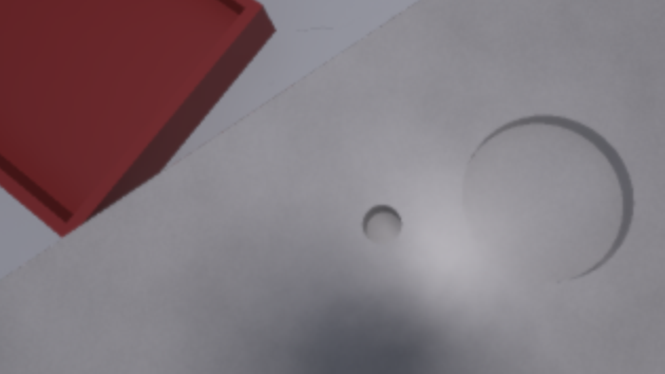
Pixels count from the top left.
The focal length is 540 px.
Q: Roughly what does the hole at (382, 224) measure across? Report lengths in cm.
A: 0.9
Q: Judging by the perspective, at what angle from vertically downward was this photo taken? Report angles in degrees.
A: 14
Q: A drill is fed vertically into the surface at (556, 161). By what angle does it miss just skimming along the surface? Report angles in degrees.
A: 90
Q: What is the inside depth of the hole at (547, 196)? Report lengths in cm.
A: 0.6
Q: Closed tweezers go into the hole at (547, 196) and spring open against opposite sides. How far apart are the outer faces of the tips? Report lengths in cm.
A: 3.8
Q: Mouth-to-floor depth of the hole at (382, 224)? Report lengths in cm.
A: 1.1
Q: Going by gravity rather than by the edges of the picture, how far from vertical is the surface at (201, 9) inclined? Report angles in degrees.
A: 90
